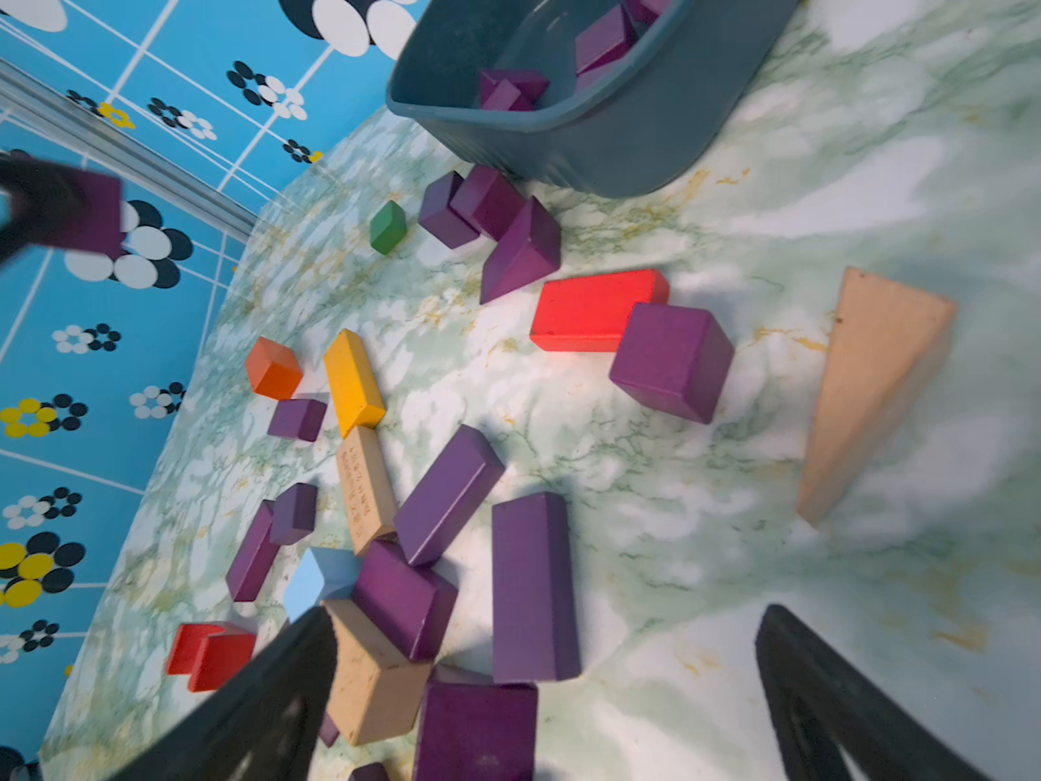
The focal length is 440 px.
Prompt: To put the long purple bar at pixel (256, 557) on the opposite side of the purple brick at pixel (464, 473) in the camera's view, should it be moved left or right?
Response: Right.

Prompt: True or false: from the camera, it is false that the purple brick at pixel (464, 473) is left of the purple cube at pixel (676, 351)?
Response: False.

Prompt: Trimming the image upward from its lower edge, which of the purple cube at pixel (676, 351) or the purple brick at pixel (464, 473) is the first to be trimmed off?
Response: The purple brick.

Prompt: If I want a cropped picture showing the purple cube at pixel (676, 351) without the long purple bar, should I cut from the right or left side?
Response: Left.

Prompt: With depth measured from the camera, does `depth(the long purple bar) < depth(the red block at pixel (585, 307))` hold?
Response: No.

